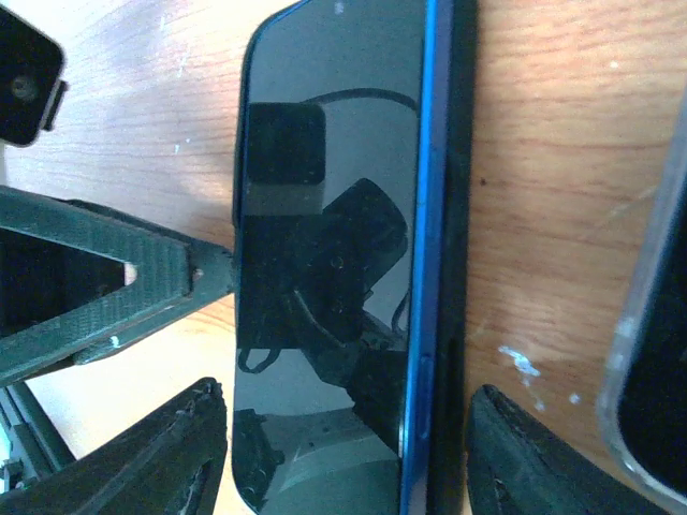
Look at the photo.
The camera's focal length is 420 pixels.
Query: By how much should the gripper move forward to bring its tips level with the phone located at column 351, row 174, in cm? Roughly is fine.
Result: 3 centimeters
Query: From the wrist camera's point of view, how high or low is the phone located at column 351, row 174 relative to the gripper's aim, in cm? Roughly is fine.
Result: up 4 centimeters
